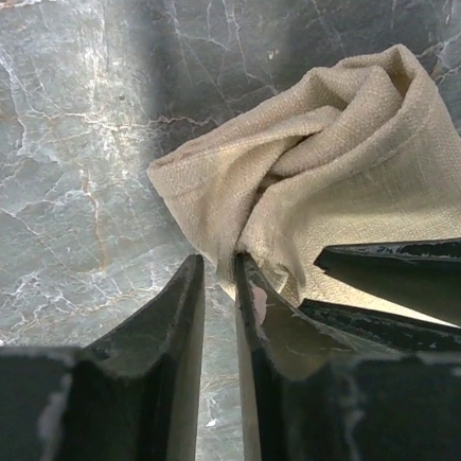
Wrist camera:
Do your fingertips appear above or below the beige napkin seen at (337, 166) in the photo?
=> below
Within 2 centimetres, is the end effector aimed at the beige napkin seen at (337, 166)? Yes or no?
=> no
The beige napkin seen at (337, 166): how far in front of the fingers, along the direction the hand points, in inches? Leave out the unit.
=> 0.5
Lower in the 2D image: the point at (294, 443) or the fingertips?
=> the point at (294, 443)
